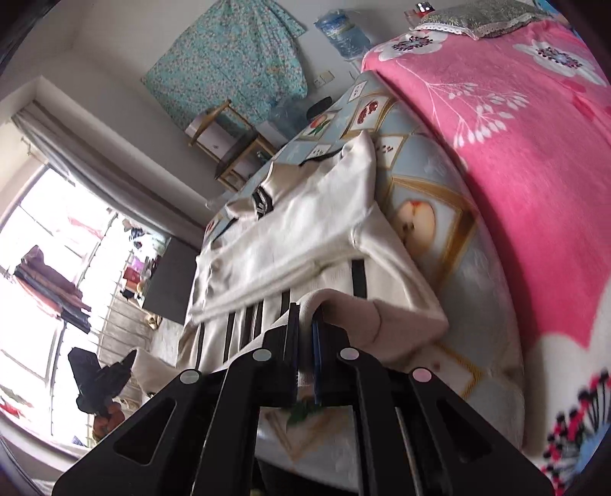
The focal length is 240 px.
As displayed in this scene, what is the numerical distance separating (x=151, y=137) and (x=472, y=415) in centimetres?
211.0

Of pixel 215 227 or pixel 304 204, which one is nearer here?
pixel 304 204

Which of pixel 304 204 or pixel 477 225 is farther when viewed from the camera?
pixel 304 204

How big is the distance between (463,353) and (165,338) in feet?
7.44

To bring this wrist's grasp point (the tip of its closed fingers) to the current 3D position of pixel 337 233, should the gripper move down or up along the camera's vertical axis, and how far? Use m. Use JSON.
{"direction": "up", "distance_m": 0.059}

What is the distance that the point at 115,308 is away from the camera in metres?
1.90

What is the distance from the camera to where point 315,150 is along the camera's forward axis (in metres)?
0.49

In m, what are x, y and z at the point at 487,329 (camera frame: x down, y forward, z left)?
(0.058, 0.129, -0.138)

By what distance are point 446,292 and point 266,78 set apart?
1.99m

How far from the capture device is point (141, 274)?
1370 mm

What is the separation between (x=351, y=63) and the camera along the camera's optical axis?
4.196 ft

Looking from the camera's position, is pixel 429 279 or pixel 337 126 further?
pixel 337 126

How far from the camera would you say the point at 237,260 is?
0.43m

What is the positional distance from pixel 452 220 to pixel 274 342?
19.1 centimetres

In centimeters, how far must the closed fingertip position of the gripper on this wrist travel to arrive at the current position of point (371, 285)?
11.8

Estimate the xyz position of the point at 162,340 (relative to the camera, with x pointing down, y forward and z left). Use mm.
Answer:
(842, 1837, 1345)

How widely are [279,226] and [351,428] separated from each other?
0.31 m

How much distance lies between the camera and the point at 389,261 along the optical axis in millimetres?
206

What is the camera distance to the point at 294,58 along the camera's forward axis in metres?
1.34

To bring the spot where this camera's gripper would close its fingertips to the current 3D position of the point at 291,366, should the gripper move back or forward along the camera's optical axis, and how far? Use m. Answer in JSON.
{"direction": "back", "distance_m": 0.057}

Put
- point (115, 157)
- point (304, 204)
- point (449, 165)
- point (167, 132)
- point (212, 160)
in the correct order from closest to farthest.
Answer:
1. point (449, 165)
2. point (304, 204)
3. point (115, 157)
4. point (167, 132)
5. point (212, 160)

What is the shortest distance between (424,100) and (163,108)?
86.60 inches

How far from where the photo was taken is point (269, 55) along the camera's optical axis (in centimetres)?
132.7

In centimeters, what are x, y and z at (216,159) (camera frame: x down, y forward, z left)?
(-70.9, 160.2, 66.0)

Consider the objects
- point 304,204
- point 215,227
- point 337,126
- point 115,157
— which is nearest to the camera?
point 304,204

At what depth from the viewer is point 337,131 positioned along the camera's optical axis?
1.520ft

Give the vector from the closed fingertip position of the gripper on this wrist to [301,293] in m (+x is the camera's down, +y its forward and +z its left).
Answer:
(0.014, 0.158, 0.003)
